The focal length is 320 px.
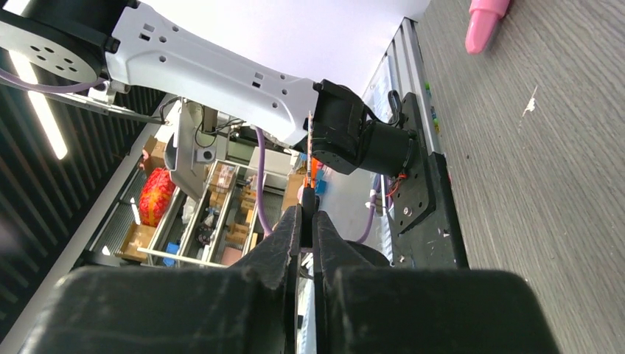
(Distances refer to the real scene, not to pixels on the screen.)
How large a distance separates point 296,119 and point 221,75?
86 mm

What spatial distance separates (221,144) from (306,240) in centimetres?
78.3

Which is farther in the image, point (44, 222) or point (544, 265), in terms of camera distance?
point (44, 222)

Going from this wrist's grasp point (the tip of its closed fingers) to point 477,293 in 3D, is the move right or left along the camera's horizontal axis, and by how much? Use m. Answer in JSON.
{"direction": "right", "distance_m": 0.020}

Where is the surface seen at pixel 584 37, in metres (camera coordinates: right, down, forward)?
(0.181, -0.094, 0.212)

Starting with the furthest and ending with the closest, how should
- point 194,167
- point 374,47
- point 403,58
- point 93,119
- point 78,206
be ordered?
point 78,206 → point 93,119 → point 194,167 → point 374,47 → point 403,58

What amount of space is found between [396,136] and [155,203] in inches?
149.61

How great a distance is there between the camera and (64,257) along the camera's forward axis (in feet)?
11.663

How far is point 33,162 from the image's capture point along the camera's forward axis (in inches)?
114.84

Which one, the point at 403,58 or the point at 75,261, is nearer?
the point at 403,58

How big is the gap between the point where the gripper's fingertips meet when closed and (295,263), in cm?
6.6

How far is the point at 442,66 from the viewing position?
1.299ft

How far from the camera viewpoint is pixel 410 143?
384 millimetres

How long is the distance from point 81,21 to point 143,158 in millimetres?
4380

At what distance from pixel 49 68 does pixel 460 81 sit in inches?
16.04

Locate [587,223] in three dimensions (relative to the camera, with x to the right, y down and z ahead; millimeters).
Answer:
(155, 26, 179)

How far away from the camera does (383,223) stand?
43.5cm

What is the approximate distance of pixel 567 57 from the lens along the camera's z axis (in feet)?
0.725

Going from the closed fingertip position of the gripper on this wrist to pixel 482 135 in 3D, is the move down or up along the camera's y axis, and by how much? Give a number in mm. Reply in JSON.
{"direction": "up", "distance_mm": 56}

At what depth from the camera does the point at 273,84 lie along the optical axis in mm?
329

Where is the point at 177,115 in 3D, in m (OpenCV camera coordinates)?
(-0.300, -0.138, 0.697)

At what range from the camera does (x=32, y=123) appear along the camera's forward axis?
108.77 inches

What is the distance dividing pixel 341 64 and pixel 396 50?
12.4cm

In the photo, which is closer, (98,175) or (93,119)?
(93,119)

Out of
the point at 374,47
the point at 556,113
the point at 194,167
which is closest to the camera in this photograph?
the point at 556,113

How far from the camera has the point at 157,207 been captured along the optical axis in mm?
3657

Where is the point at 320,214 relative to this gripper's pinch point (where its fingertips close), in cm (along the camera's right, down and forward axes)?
(0.6, -0.2, -2.0)
